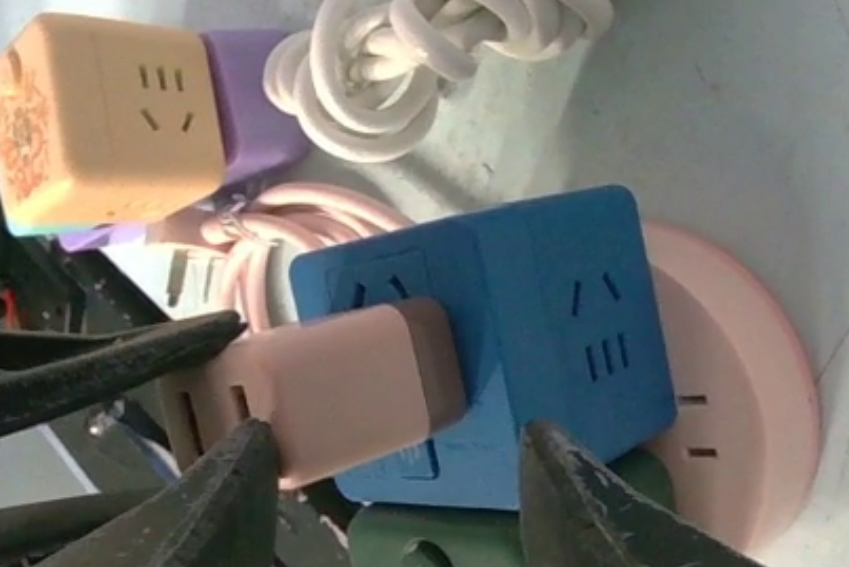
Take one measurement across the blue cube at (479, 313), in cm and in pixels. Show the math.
True size ≈ 5.1 cm
Edge pixels: (457, 216), (518, 479)
Size in the image = √((518 - 457)² + (479 - 216)²) = 270 px
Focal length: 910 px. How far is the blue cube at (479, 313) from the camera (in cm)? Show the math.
Distance from the camera = focal length · true size / size in the image = 910 · 5.1 / 270 = 17.2 cm
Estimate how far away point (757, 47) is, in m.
0.21
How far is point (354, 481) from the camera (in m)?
0.20
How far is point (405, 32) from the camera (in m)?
0.22
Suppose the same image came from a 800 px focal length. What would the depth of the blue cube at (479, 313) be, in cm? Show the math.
Distance from the camera = focal length · true size / size in the image = 800 · 5.1 / 270 = 15.1 cm
